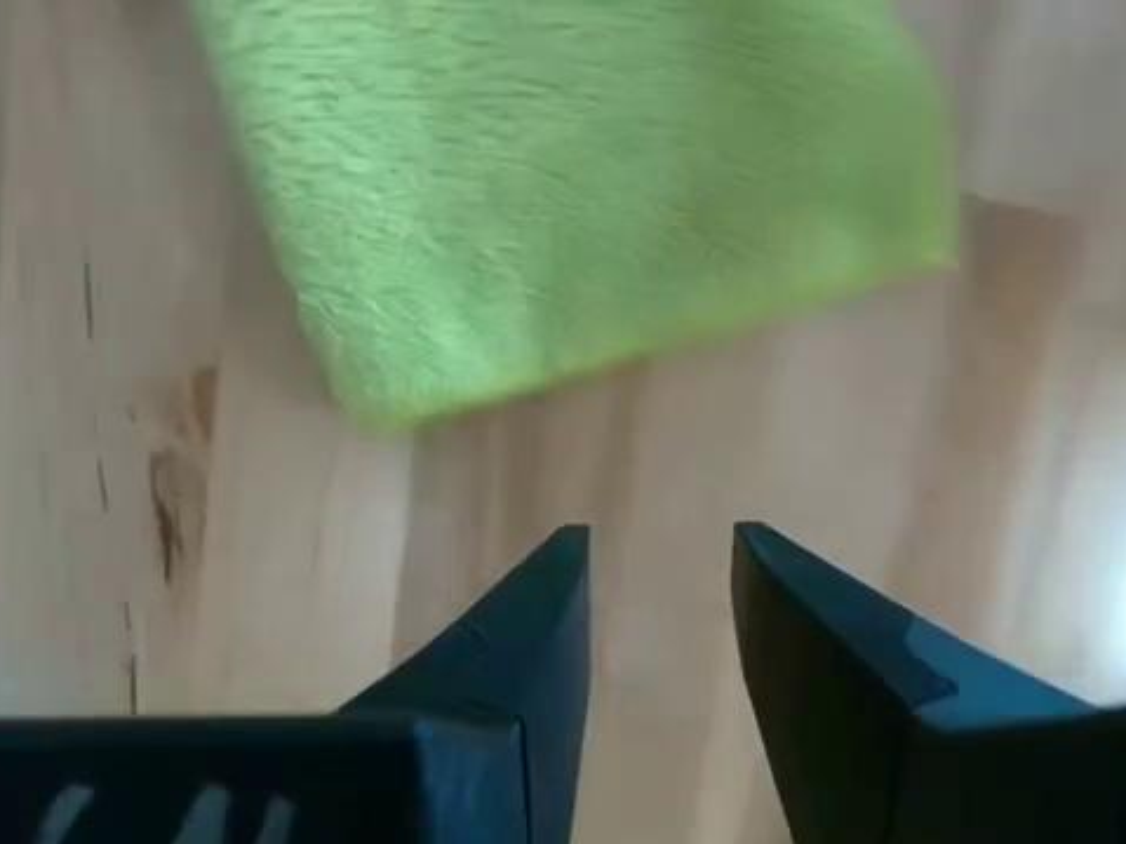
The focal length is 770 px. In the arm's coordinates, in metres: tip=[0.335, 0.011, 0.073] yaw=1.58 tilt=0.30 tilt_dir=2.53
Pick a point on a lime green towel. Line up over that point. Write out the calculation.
Lime green towel: at (574, 179)
Spot straight below the gripper: (577, 463)
Gap right in the picture ~ -0.001 m
Gap up in the picture ~ 0.067 m
Picture right, in the arm's axes = (cos(yaw), sin(yaw)) = (cos(1.58), sin(1.58)) = (-0.009, 1.000)
Picture up, in the arm's axes = (-sin(yaw), cos(yaw)) = (-1.000, -0.009)
Move = gap right * picture right + gap up * picture up = -0.001 * (-0.009, 1.000) + 0.067 * (-1.000, -0.009) = (-0.067, -0.002) m
Target = tip + move = (0.335, 0.011) + (-0.067, -0.002) = (0.268, 0.009) m
Distance to move = sqrt((-0.067)**2 + (-0.002)**2) = 0.067 m
Lined up before the move (within 0.02 m)? 0.067 >= 0.02, so no
